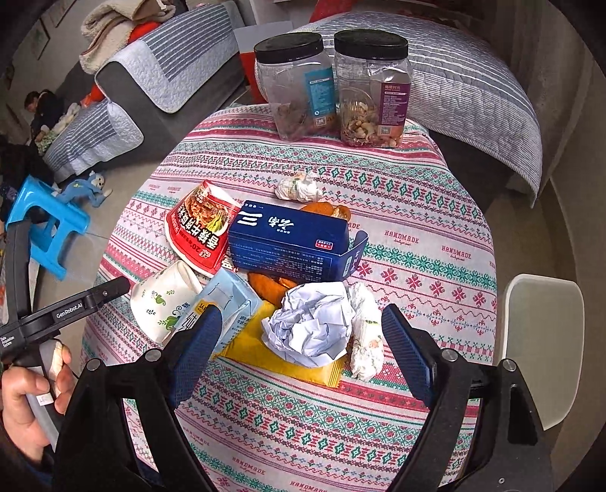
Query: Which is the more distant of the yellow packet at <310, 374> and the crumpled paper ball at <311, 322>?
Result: the yellow packet
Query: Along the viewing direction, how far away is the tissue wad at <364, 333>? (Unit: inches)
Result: 7.2in
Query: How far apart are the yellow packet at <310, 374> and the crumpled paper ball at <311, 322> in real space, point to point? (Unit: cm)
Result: 9.3cm
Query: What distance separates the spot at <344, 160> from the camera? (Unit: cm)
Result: 30.3cm
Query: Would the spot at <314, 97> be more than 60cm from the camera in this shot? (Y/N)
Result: N
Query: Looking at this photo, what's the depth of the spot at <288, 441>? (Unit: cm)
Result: 17.8cm
